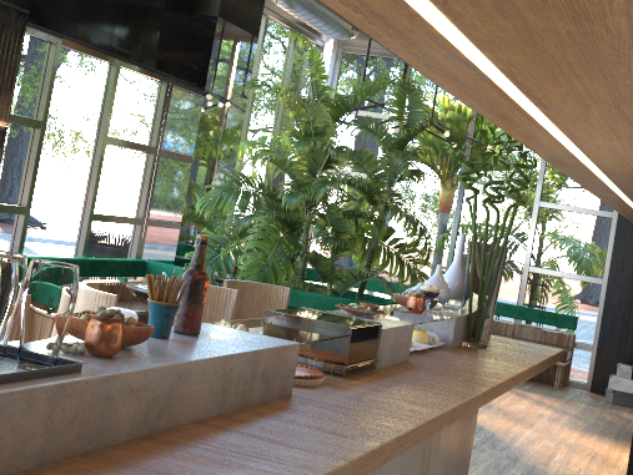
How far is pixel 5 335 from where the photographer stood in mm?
2197

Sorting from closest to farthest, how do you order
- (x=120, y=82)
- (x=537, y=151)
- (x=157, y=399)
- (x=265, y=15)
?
(x=157, y=399)
(x=537, y=151)
(x=120, y=82)
(x=265, y=15)

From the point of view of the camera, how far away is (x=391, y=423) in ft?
10.2

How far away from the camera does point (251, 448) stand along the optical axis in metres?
2.50

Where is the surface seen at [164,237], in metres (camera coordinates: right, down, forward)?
(-1.46, -0.01, 10.71)

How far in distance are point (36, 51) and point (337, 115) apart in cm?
348

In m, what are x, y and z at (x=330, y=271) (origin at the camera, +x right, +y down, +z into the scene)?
(0.13, 0.31, 10.62)

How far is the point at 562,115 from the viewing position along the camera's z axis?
3.54m

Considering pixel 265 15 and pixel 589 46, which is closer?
pixel 589 46

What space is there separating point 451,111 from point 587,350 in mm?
3429

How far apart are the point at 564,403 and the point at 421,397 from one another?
868cm

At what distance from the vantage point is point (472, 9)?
2.11m

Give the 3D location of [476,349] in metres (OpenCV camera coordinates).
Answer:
(0.78, 0.54, 5.46)

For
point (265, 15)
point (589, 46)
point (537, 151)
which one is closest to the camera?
point (589, 46)

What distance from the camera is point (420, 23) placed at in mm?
2343

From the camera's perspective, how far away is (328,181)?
1029 centimetres

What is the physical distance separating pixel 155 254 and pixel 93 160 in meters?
1.33

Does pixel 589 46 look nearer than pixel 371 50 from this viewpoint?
Yes

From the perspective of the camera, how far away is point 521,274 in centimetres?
1380

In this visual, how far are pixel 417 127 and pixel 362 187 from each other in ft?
2.52

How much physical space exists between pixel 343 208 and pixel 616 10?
9.78 meters

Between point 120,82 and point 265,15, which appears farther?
point 265,15

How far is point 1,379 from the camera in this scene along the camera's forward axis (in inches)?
77.9
